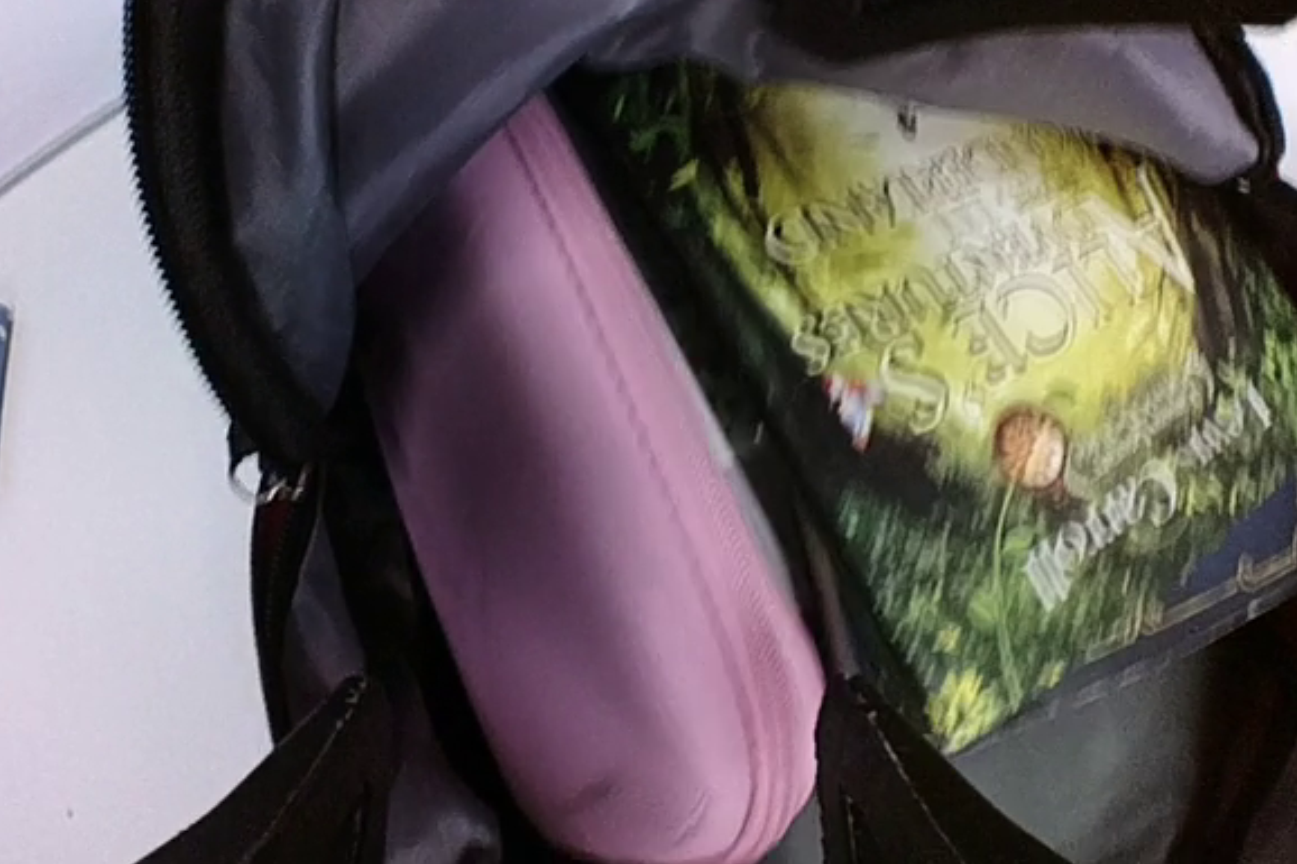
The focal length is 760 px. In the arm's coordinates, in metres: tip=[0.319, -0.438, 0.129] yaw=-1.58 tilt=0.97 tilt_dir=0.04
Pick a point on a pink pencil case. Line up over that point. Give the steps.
Pink pencil case: pixel (636, 654)
Going straight down, the gripper lands at: (632, 715)
Gap right in the picture ~ 0.001 m
Gap up in the picture ~ 0.011 m
Picture right, in the arm's axes = (cos(yaw), sin(yaw)) = (cos(-1.58), sin(-1.58)) = (-0.009, -1.000)
Picture up, in the arm's axes = (-sin(yaw), cos(yaw)) = (1.000, -0.009)
Move = gap right * picture right + gap up * picture up = 0.001 * (-0.009, -1.000) + 0.011 * (1.000, -0.009) = (0.011, -0.001) m
New position = tip + move = (0.319, -0.438) + (0.011, -0.001) = (0.330, -0.439) m
Length of the move = sqrt(0.011**2 + (-0.001)**2) = 0.011 m
Already lined up (within 0.02 m)? 0.011 < 0.02, so yes
